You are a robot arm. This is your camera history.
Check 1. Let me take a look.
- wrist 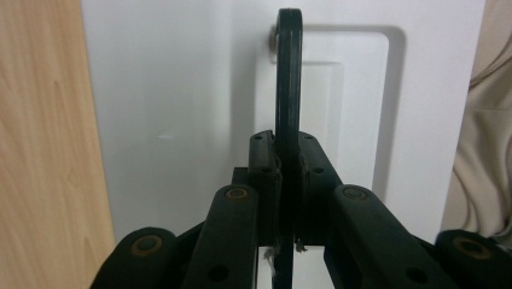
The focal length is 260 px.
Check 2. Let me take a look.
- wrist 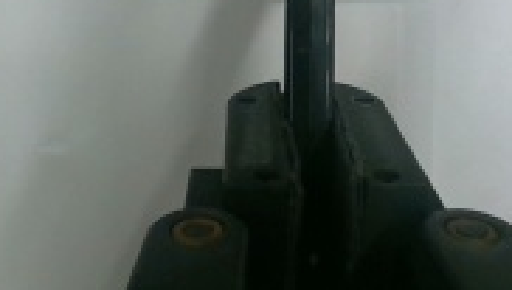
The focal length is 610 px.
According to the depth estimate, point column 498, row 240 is 7.2 centimetres from the camera.
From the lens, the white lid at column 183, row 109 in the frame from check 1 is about 14.1 centimetres away.
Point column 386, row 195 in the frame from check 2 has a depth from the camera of 7.6 centimetres.
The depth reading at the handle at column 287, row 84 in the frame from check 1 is 8.3 centimetres.
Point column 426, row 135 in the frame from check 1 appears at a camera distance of 15.0 centimetres.
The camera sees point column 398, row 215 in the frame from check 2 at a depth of 7.6 centimetres.
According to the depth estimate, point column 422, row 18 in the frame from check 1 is 13.5 centimetres from the camera.
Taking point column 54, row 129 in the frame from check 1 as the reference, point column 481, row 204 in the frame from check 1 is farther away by 6.4 centimetres.
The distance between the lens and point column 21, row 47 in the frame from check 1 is 25.1 centimetres.
